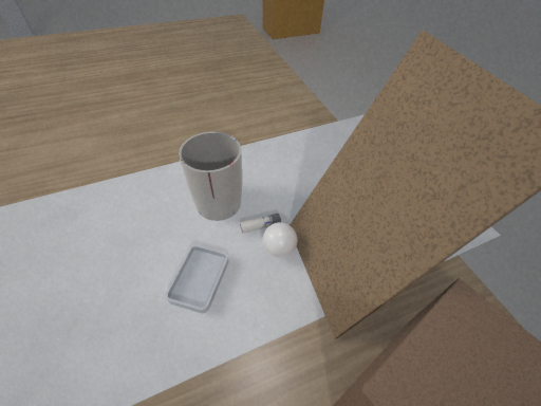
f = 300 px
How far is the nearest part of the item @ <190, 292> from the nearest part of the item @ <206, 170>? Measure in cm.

about 4.3 centimetres

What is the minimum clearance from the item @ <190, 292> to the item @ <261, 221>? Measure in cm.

about 3.5 centimetres

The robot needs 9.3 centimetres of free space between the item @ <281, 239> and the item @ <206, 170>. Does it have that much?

nope

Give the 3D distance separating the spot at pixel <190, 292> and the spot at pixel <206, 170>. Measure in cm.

about 13.0 centimetres

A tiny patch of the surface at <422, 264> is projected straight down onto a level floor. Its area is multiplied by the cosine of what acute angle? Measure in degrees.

about 68 deg

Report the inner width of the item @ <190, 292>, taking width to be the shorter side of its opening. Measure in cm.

about 4.2 centimetres

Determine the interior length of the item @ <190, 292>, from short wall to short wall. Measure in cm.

about 6.4 centimetres

